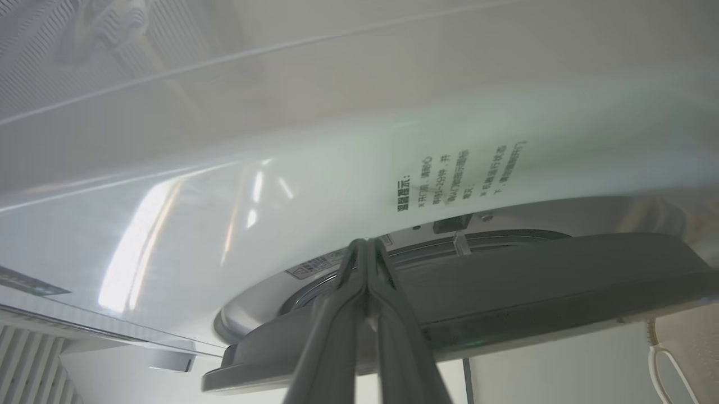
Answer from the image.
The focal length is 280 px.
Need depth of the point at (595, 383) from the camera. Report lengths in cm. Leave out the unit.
65.0
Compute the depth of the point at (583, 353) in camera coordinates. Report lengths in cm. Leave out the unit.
68.5
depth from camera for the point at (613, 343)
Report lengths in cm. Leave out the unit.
58.7
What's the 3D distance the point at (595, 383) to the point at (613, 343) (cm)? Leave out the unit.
14.8
